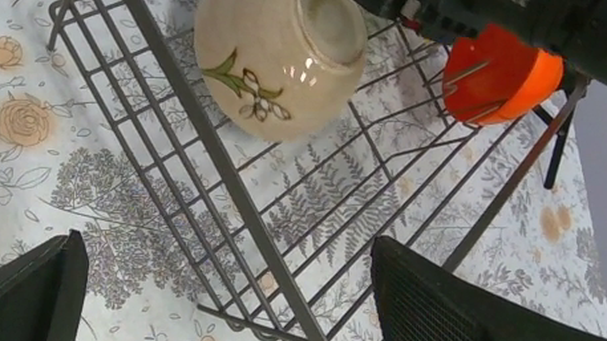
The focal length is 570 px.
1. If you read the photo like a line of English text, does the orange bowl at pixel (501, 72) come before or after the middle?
after
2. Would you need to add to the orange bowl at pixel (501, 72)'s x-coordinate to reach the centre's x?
no
